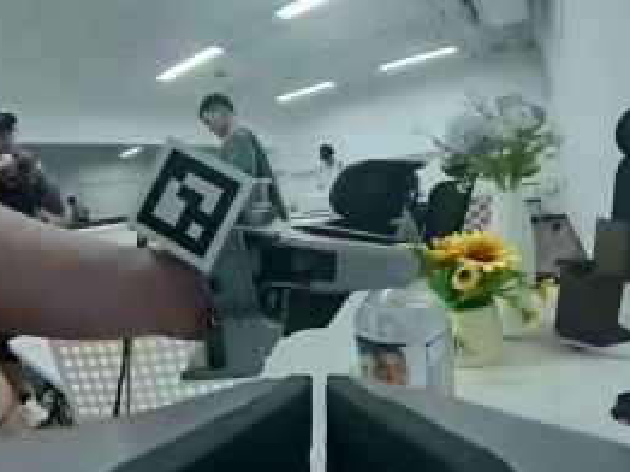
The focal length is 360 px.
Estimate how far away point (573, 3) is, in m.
1.875
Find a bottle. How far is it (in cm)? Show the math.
Position in the image: (402, 335)
Opposite edges: (357, 344), (451, 338)
Apparent size = √((451 − 357)² + (344 − 338)²) = 94 px
True size ≈ 6.4 cm
Distance = focal length × true size / apparent size = 360 × 6.4 / 94 = 24.5 cm
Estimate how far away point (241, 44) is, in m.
5.471
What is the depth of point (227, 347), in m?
0.226
